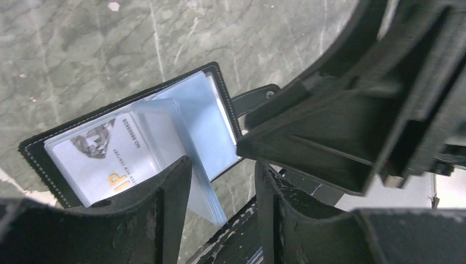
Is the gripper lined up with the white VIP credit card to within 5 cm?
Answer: Nope
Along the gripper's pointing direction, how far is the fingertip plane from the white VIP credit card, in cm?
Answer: Roughly 1.4 cm ahead of the tips.
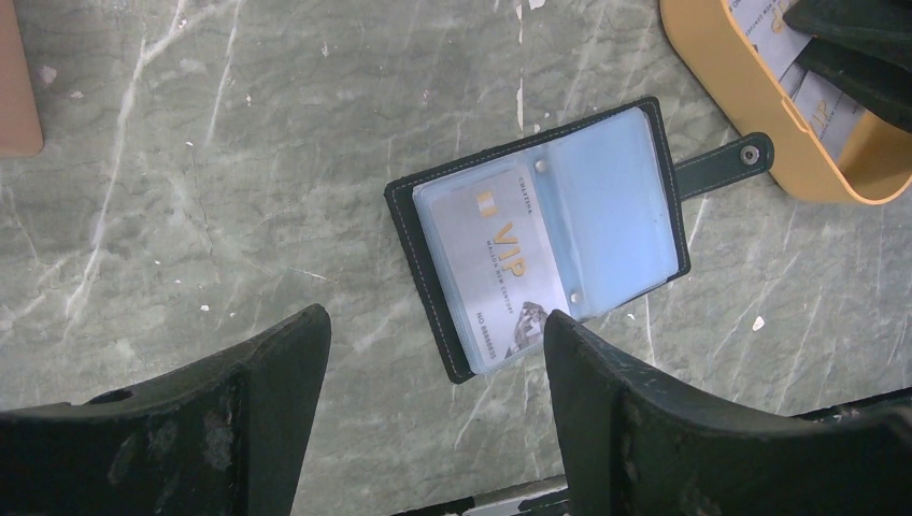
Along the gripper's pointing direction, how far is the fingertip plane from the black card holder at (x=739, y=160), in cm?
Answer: Roughly 11.7 cm ahead of the tips.
